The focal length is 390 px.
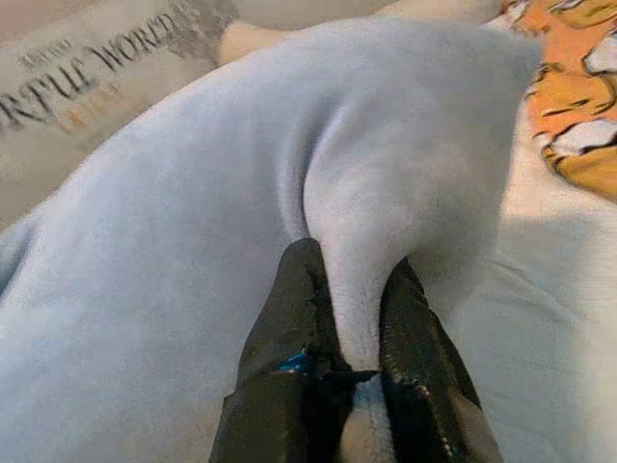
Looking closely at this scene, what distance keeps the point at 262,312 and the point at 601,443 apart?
0.838ft

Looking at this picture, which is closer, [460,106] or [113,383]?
[113,383]

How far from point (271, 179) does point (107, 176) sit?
0.06 meters

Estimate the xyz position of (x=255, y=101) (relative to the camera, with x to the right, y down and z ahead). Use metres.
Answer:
(-0.017, -0.041, 0.127)

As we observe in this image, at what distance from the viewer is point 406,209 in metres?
0.08

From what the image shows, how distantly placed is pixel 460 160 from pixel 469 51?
0.08 meters

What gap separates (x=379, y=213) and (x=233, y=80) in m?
0.09

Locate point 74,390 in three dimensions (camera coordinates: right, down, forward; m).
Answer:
(-0.055, 0.038, 0.093)

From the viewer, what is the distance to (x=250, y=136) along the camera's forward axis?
0.12 m

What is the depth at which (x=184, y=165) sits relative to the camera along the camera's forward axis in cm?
12.3

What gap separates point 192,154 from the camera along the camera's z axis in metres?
0.12

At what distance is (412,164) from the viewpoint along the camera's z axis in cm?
9.8

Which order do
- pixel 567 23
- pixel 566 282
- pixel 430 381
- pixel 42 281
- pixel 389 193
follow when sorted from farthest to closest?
pixel 567 23 → pixel 566 282 → pixel 42 281 → pixel 389 193 → pixel 430 381

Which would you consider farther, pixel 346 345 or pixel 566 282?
pixel 566 282

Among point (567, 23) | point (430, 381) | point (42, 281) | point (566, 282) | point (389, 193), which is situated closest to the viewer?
point (430, 381)

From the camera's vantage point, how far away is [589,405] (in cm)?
24.0

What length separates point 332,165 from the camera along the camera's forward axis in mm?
102

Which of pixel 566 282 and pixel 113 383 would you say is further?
pixel 566 282

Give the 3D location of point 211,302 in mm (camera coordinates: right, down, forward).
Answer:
(-25, 19, 101)

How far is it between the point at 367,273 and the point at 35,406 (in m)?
0.08

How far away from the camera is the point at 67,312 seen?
0.11 metres

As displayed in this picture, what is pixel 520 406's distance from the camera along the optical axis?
10.04 inches
